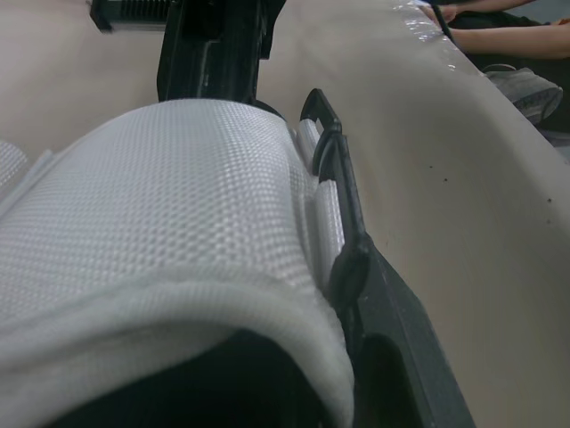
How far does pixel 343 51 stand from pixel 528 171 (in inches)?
6.09

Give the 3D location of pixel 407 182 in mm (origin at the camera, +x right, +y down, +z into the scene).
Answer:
(58, -15, 170)

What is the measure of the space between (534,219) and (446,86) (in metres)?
0.123

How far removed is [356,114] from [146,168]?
16.3cm

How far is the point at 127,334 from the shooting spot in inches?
2.13

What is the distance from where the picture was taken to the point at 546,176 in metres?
0.182

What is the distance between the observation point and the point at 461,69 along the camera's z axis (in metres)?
0.263

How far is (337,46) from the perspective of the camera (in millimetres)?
269

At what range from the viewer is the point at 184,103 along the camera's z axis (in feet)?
0.278

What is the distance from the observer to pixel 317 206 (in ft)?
0.232

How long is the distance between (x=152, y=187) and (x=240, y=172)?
0.016 m

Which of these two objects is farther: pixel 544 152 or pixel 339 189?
pixel 544 152

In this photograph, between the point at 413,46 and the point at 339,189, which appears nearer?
the point at 339,189

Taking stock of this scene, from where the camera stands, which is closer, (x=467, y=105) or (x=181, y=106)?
(x=181, y=106)

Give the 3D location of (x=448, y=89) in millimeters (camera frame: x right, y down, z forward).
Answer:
(110, -85, 239)

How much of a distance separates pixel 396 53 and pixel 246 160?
0.252m

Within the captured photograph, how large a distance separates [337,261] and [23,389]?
0.053 metres

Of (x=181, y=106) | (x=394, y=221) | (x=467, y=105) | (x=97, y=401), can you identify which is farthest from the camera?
(x=467, y=105)

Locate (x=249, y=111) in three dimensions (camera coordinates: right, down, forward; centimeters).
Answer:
(-0.9, -2.5, 8.5)

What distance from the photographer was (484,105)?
8.97 inches

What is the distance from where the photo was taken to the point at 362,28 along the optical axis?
298 mm

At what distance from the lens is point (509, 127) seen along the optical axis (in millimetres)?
211

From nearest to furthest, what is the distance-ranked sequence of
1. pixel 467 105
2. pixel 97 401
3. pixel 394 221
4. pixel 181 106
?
pixel 97 401 → pixel 181 106 → pixel 394 221 → pixel 467 105
